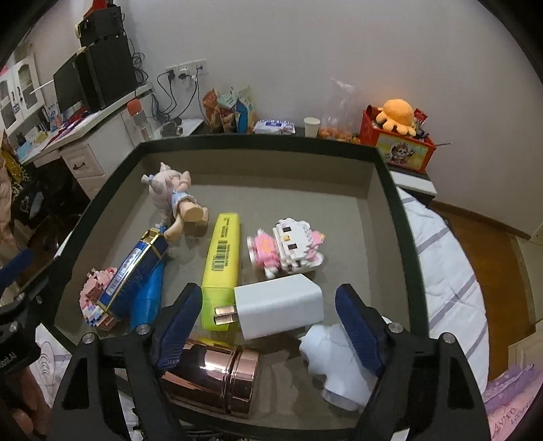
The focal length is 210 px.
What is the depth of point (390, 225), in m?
0.150
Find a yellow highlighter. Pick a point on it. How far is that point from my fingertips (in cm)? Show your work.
Where the fingertips would meet: pixel (269, 290), depth ≈ 12.9 cm
Yellow highlighter: pixel (219, 281), depth ≈ 14.6 cm
Forward = object depth - fingertip depth = 14.6 - 12.9 = 1.7 cm
Right of the fingertips ≈ -3.6 cm
Down from the fingertips ≈ -0.2 cm
Total distance = sqrt(forward^2 + right^2 + down^2) = sqrt(1.7^2 + (-3.6)^2 + (-0.2)^2) = 4.0 cm
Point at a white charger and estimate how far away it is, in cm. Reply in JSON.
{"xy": [283, 304], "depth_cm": 11.2}
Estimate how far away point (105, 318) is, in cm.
12.3
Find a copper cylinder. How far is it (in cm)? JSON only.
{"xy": [213, 376], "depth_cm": 8.5}
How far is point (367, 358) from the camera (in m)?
0.066
